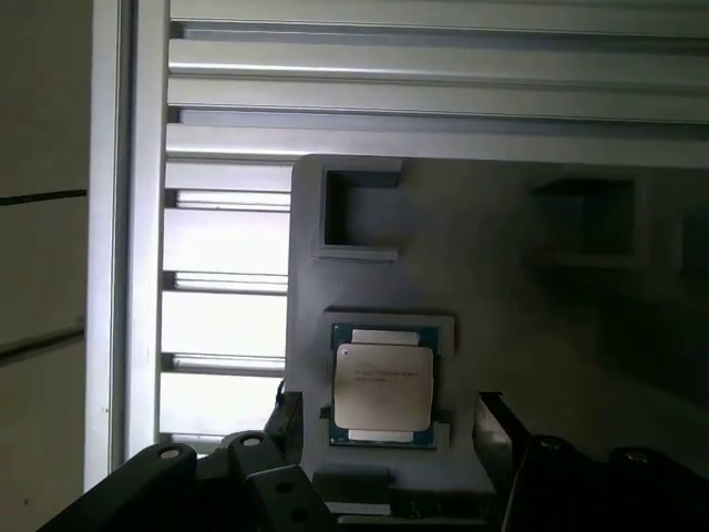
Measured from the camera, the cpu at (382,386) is 7.4 inches away.
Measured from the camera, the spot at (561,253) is 7.9 inches away.
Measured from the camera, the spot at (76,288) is 41.0 inches away.
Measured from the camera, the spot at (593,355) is 7.9 inches away.
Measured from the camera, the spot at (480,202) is 7.9 inches away.
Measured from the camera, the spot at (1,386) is 41.4 inches away.
